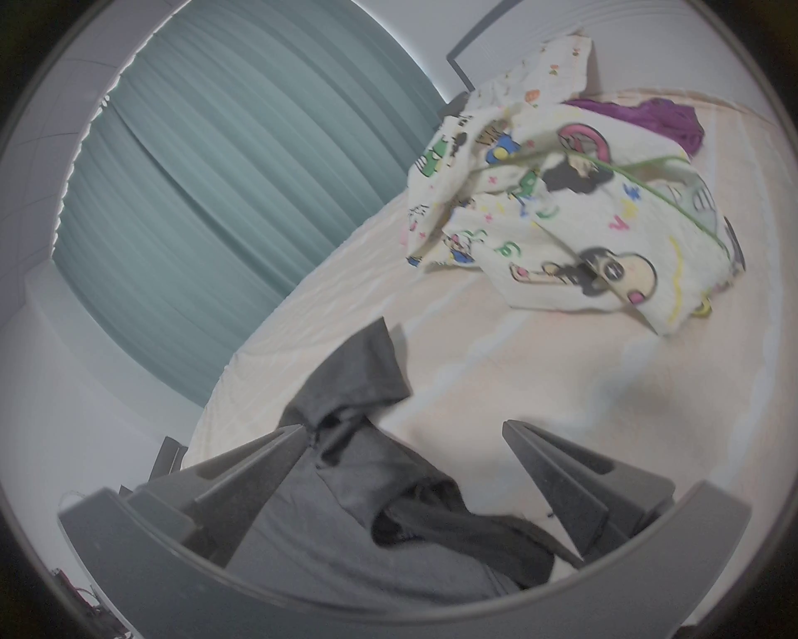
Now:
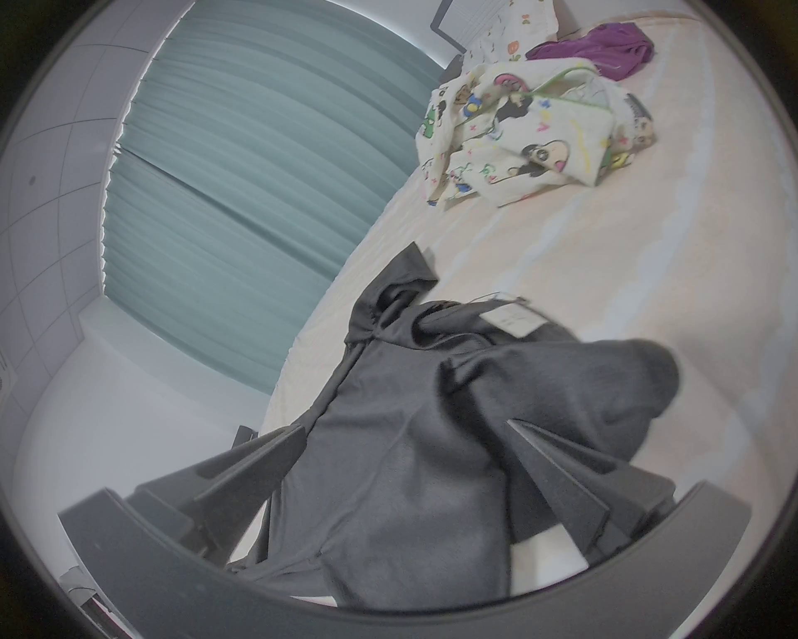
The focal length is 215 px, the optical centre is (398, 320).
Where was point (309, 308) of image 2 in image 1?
[254, 322]
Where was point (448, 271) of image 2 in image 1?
[427, 388]
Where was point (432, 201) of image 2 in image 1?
[413, 259]
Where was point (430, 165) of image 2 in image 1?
[422, 214]
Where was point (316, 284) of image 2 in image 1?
[266, 298]
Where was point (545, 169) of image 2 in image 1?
[606, 288]
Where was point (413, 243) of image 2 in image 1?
[380, 320]
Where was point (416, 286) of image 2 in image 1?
[377, 406]
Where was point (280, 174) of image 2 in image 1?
[251, 172]
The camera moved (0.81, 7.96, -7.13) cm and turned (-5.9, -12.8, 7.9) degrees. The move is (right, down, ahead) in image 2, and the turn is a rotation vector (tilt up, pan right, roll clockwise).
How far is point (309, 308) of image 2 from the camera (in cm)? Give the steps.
In image 1: (254, 322)
Lens distortion: too large to triangulate
Estimated depth ≈ 169.9 cm
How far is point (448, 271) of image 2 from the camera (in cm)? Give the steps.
In image 1: (427, 388)
Lens distortion: small
Without the rotation = (427, 388) rotated by (5.9, 12.8, -7.9) degrees = (485, 360)
Shift in y = 360 − 271 = 89 px
Pixels from centre = 360 − 320 = 40 px
Depth = (focal length × move down − pixels from centre × move ahead) / shift = (215 × 7.96 − 40 × (-7.13)) / 89 = (1711.4 − (-285.2)) / 89 = 1996.6 / 89 = 22.4 cm
